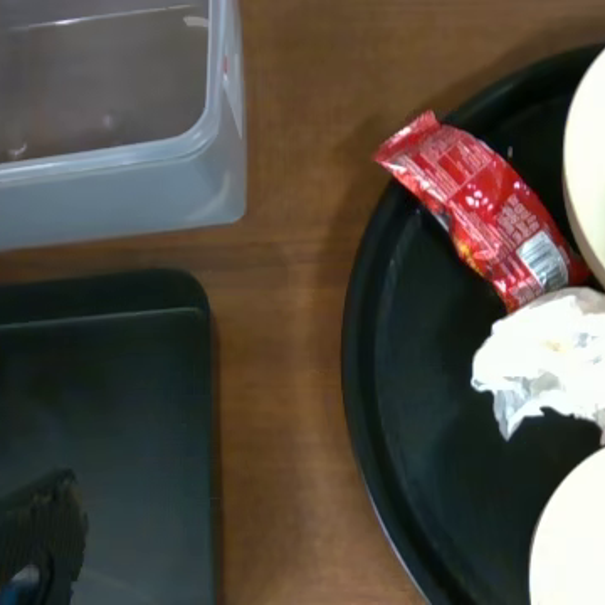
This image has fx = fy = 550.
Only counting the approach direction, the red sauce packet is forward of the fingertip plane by 20 centimetres.
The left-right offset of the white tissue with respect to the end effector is 9 centimetres to the right.
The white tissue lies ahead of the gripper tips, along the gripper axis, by 14 centimetres.
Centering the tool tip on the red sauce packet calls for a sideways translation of 6 centimetres to the right.
